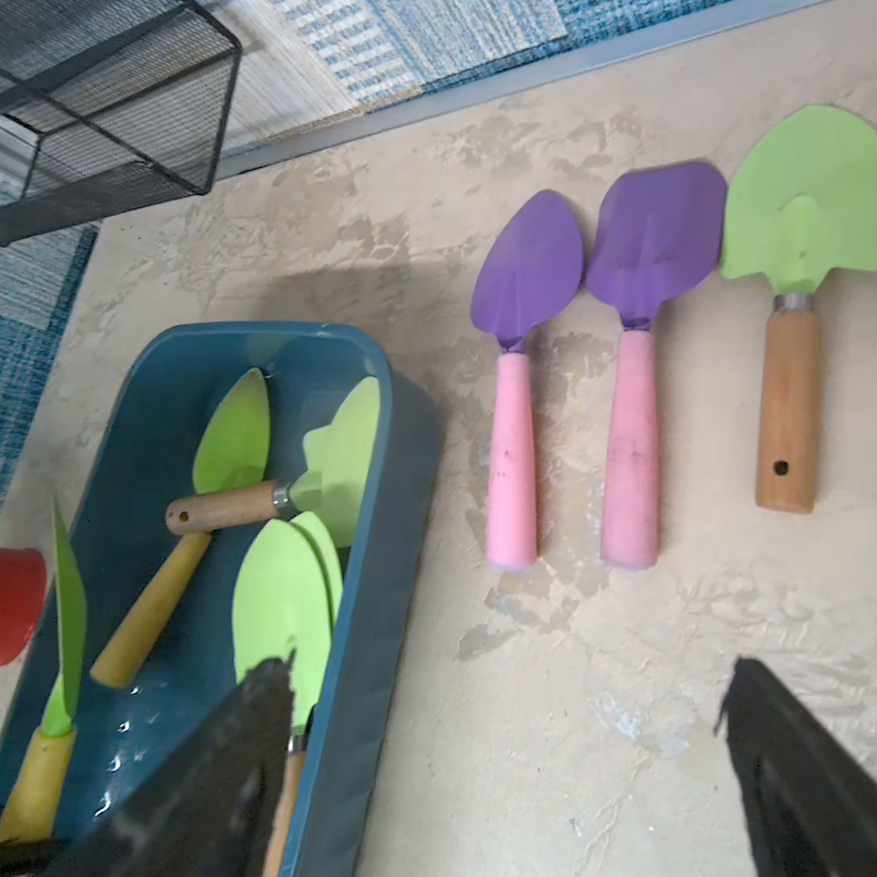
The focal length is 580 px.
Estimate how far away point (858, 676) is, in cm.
22.2
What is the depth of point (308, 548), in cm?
32.2
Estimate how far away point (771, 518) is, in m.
0.253
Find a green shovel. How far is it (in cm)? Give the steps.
Location: (805, 198)
Edge pixels: (781, 510), (819, 105)
Size in pixels = √((819 − 781)² + (510 − 105)²) = 407 px
Actual size ≈ 19.3 cm
Distance = focal length × actual size ÷ size in pixels = 580 × 19.3 ÷ 407 = 27.5 cm
